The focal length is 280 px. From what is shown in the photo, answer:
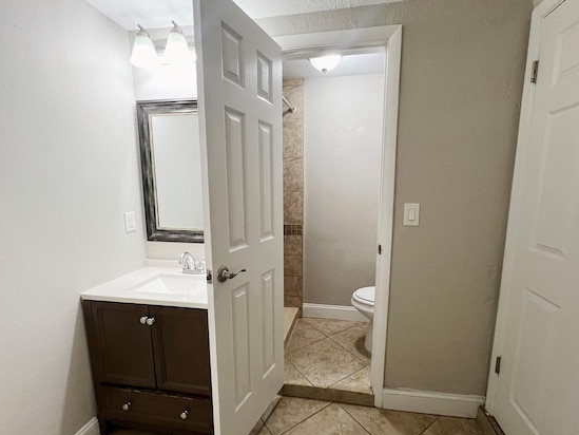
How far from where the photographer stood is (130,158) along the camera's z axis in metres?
1.74

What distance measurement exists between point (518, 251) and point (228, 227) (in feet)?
4.55

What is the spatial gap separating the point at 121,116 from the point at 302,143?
1.42 metres

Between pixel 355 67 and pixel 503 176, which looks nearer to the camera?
pixel 503 176

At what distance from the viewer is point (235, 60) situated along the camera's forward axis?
1.17 metres

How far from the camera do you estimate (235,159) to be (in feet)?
3.92

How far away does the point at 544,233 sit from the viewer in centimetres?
114

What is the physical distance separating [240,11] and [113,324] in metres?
1.56

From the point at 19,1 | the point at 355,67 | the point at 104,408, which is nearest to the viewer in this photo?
the point at 19,1

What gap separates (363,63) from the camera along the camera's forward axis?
2197mm

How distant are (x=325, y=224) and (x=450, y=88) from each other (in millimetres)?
1527

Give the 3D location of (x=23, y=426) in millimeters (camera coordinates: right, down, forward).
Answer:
(-1102, 870, 1167)

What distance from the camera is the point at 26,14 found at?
1.21 meters

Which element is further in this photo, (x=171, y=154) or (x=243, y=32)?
(x=171, y=154)

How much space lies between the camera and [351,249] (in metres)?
2.61

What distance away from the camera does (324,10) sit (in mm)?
1493

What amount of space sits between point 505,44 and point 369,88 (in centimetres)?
120

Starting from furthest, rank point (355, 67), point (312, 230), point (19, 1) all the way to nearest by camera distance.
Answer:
point (312, 230) → point (355, 67) → point (19, 1)

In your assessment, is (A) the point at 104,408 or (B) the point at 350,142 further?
(B) the point at 350,142

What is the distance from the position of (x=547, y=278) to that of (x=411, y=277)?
1.88 ft

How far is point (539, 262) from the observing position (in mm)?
1163

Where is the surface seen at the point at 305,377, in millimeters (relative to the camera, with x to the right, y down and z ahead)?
(112, 1083, 1827)

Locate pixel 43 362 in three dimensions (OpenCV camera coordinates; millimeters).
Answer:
(-1088, 648, 1254)
